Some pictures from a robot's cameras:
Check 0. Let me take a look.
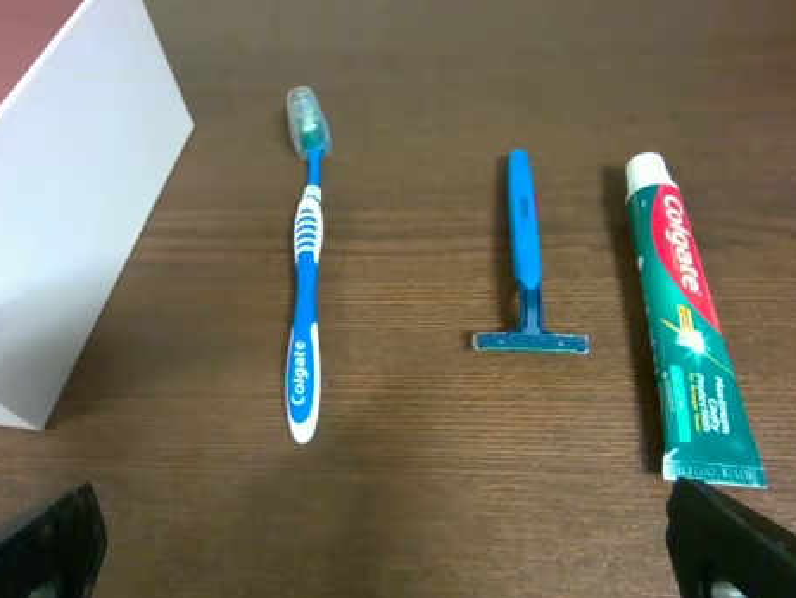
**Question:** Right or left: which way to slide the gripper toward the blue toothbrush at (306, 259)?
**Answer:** Left

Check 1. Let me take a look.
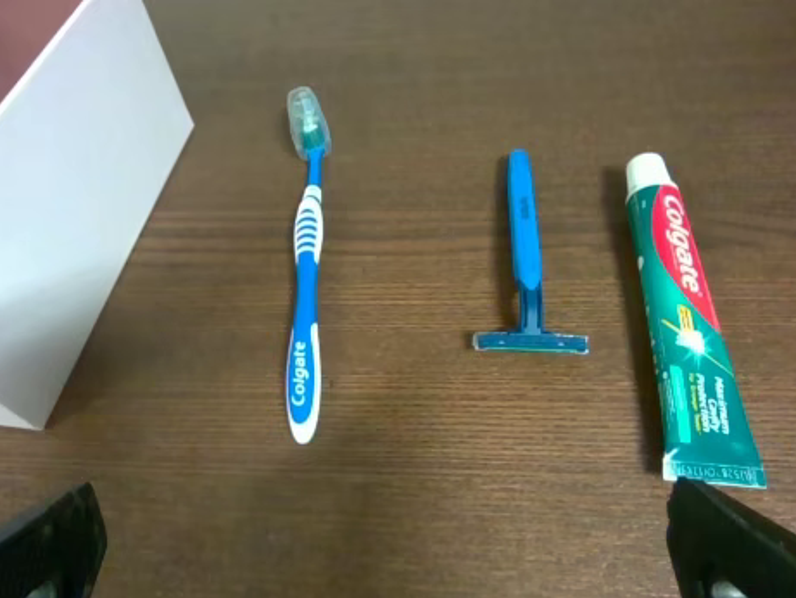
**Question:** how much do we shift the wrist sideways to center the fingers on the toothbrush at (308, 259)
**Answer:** Left: 2.9 cm

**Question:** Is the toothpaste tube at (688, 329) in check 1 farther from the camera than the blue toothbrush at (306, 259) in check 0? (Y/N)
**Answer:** N

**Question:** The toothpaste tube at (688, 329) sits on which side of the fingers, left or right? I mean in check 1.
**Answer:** Right

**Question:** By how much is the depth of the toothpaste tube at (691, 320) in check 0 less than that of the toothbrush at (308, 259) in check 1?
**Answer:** 4.0 cm

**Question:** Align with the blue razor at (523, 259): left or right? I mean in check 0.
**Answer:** Right

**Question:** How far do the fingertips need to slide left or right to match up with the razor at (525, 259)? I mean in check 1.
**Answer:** Right: 6.2 cm

